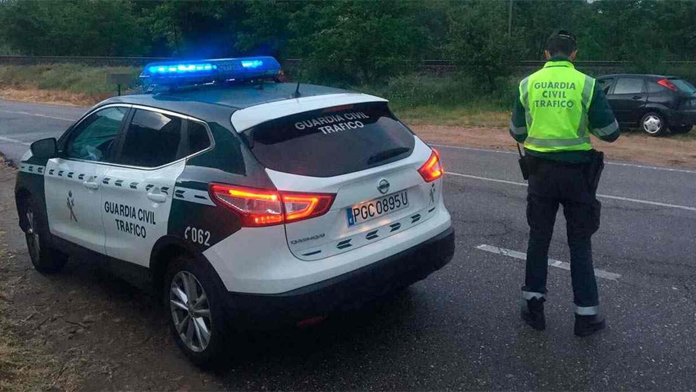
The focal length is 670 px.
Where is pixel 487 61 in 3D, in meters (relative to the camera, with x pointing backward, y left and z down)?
(-23.55, -4.87, -4.68)

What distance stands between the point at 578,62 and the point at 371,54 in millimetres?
10681

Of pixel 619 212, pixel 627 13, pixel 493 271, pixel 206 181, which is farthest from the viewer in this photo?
pixel 627 13

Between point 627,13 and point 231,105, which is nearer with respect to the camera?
point 231,105

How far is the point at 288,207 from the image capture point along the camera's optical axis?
365 centimetres

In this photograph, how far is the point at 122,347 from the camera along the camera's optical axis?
4434mm

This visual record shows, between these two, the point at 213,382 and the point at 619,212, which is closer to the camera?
the point at 213,382

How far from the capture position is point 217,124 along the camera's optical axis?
401cm

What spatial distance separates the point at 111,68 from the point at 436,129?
28.9 m

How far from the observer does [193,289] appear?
159 inches

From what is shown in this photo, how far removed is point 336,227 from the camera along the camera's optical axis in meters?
3.82

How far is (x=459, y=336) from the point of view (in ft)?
14.4

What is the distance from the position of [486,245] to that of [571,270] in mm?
2021

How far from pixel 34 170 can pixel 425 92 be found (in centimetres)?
2036

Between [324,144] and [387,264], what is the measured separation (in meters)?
0.80

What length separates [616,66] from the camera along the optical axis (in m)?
29.0

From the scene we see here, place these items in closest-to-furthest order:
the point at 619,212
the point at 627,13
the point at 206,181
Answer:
the point at 206,181 < the point at 619,212 < the point at 627,13

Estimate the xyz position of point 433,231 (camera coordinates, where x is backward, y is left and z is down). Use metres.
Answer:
(-4.38, -0.56, 0.23)

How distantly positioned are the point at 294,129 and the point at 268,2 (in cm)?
3492

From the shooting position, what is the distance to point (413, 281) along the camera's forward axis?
4301 millimetres

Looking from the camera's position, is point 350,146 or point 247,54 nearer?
point 350,146

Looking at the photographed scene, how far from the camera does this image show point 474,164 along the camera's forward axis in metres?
11.7

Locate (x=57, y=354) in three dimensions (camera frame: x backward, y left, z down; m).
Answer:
(-4.34, 1.87, 1.02)
